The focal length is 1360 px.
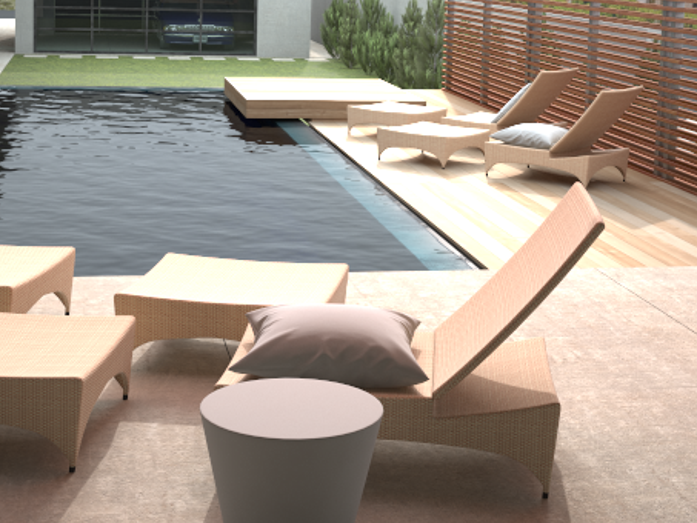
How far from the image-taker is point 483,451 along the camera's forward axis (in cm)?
442

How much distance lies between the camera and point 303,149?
12786mm

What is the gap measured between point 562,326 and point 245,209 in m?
4.34

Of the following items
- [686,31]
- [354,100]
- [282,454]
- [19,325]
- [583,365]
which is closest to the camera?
[282,454]

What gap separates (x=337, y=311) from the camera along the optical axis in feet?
14.0

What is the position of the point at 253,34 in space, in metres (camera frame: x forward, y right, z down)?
(31.75, -2.25, -5.35)

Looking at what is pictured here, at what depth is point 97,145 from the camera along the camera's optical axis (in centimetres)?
1269

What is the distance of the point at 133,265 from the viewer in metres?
8.08

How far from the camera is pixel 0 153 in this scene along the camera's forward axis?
39.7ft

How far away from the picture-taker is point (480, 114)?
44.4ft

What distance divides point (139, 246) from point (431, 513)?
493 cm

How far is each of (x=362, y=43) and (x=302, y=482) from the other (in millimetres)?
24505

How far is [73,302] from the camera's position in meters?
6.05

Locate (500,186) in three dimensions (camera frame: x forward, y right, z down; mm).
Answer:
(11062, 1241, -610)

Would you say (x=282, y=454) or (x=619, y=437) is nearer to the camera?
(x=282, y=454)

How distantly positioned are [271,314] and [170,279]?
3.57 feet

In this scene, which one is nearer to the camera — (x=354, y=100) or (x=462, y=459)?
(x=462, y=459)

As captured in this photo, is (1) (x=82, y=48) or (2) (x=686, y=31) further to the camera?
(1) (x=82, y=48)

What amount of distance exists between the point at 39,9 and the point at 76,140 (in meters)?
18.9

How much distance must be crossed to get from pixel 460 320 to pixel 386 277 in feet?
6.98

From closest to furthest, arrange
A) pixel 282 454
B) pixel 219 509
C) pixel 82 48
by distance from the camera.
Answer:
pixel 282 454, pixel 219 509, pixel 82 48

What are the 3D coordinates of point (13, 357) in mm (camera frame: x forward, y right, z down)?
(4341, -1053, 297)

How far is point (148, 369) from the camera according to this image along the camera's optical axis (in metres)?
5.14
